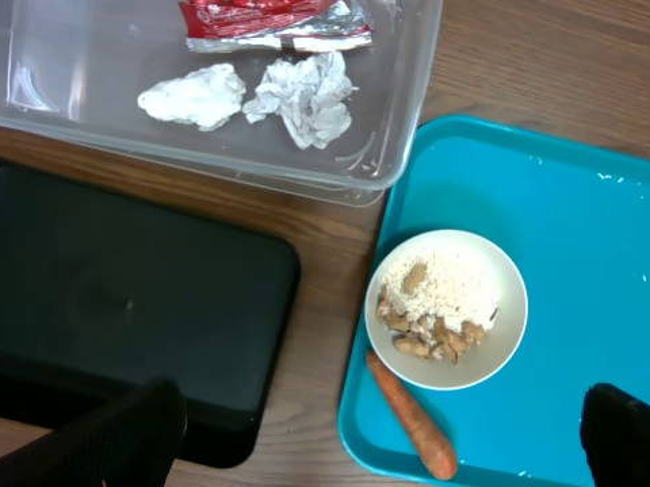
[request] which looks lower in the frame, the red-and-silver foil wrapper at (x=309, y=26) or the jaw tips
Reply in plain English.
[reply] The jaw tips are lower in the frame.
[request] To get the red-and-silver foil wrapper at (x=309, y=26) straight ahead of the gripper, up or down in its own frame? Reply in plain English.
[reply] The gripper should go up.
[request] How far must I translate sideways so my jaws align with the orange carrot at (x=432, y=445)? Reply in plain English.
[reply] From here, 0.039 m right.
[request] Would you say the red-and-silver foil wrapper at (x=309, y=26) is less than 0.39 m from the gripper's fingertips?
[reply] Yes.
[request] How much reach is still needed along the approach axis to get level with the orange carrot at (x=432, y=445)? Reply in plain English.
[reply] Still 0.174 m.
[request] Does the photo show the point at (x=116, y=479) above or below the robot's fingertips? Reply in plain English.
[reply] In the photo, the point at (x=116, y=479) is below the robot's fingertips.
